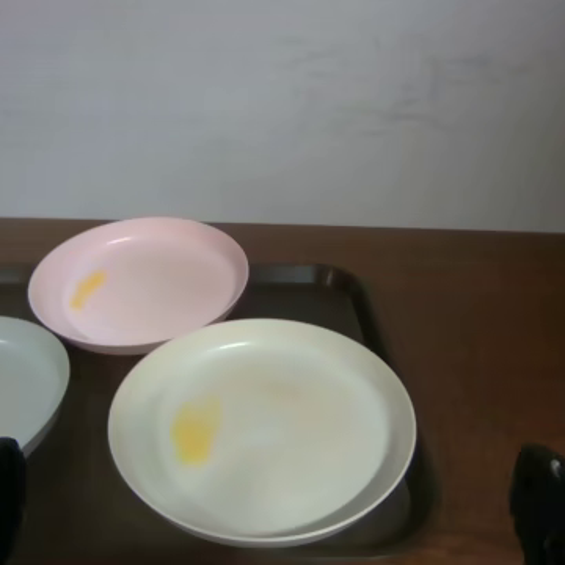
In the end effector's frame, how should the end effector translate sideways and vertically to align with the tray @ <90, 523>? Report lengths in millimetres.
left: 94 millimetres, then down: 158 millimetres
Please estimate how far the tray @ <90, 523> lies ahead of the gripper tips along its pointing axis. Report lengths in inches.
4.7 inches
